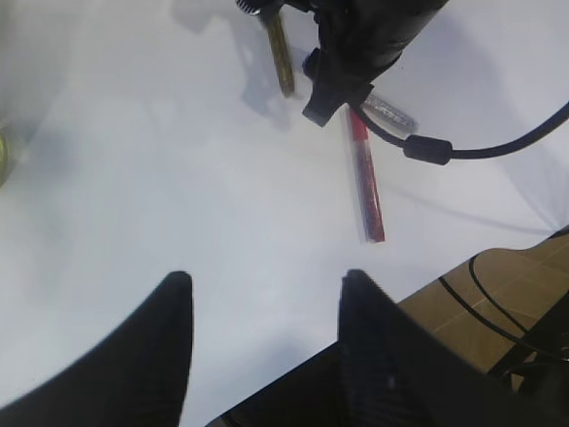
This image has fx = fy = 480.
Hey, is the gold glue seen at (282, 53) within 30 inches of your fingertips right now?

yes

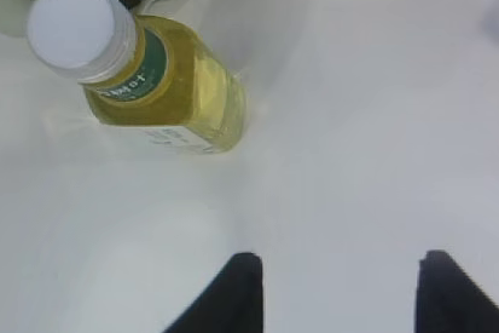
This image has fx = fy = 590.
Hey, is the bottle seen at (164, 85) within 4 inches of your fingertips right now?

no

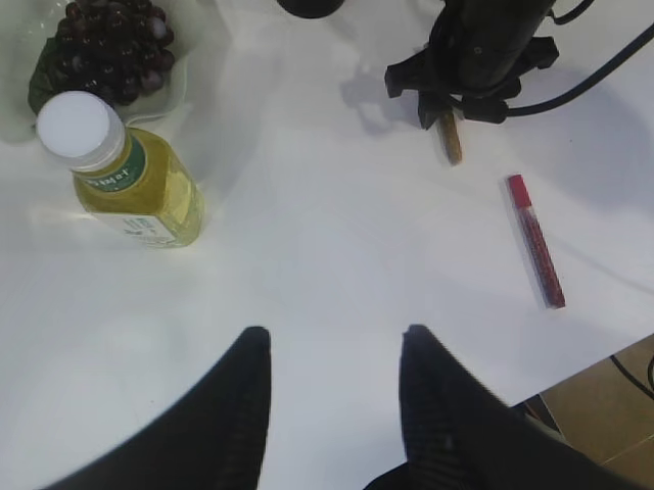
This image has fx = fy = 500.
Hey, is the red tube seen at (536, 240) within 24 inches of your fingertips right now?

yes

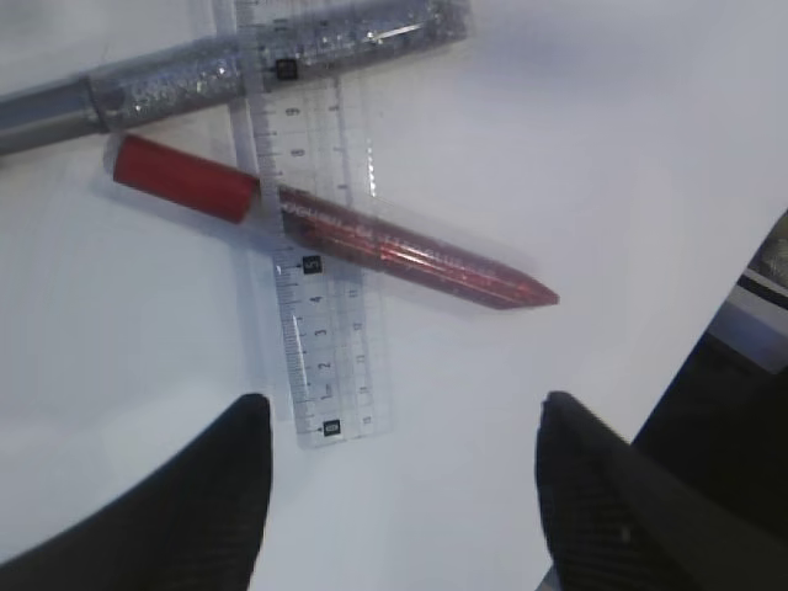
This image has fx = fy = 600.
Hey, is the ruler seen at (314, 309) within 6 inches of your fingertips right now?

yes

